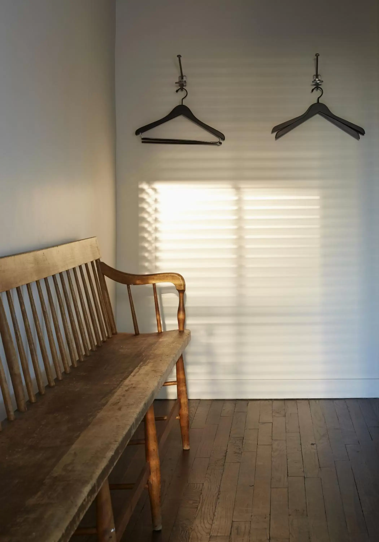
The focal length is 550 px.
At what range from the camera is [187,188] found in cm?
353

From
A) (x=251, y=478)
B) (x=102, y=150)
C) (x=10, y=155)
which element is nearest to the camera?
(x=10, y=155)

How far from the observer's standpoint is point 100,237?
319 cm

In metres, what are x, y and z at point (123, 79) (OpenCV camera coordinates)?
(-0.42, -1.23, 3.54)

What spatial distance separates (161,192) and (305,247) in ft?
3.25

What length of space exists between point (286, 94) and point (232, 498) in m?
2.43

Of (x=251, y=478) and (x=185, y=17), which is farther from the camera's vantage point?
(x=185, y=17)

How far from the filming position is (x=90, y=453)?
1.37 meters

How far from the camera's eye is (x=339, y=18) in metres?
3.44

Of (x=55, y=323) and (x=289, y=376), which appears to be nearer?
(x=55, y=323)

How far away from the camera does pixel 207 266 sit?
3.54m

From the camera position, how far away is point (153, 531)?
1.98m

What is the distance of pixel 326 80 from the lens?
3.45 metres

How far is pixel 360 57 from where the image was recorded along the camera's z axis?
135 inches

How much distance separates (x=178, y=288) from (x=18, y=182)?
996 mm

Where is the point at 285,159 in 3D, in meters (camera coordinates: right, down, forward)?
(0.61, -0.70, 3.48)

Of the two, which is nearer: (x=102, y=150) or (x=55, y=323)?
(x=55, y=323)

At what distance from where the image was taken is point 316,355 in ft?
11.6

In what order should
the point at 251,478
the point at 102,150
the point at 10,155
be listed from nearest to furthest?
1. the point at 10,155
2. the point at 251,478
3. the point at 102,150

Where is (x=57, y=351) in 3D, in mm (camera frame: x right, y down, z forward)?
(-602, 368, 2504)

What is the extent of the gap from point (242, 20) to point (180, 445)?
102 inches

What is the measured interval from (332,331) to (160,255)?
120 centimetres

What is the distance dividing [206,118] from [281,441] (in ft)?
6.58
